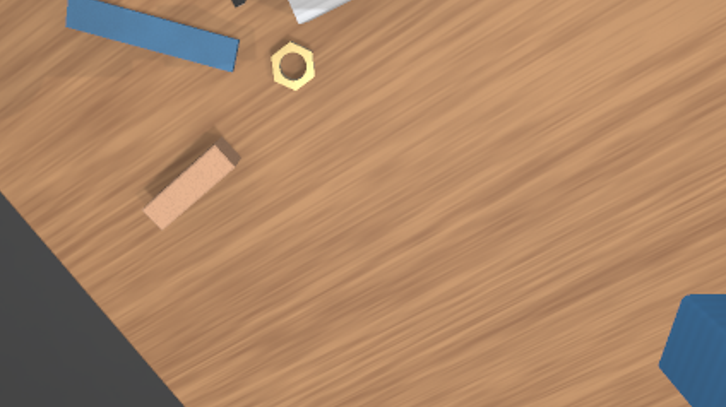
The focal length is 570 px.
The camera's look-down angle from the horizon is 72°.
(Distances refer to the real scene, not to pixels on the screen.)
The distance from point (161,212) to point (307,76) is 0.098 m.
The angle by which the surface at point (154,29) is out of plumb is 90°.
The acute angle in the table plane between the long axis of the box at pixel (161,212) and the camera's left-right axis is 39°.
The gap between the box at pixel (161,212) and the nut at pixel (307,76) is 0.040 m.
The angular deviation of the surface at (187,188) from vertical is 90°.
